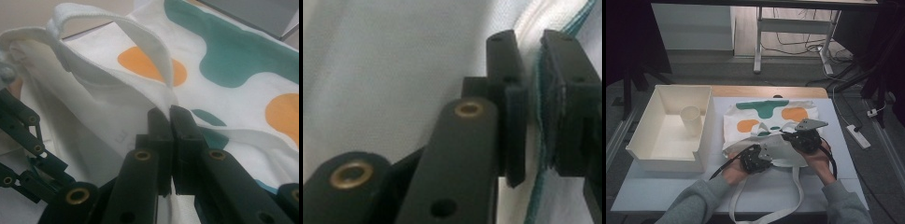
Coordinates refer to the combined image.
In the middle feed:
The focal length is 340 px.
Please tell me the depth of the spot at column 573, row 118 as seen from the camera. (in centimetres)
~6.7 centimetres
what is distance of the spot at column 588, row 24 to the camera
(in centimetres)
~10.6 centimetres
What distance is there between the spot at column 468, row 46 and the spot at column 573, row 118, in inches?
~2.2 inches
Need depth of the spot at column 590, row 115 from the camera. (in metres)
~0.066 metres
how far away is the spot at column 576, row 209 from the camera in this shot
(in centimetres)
~9.8 centimetres
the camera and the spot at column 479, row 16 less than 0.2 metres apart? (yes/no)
Yes
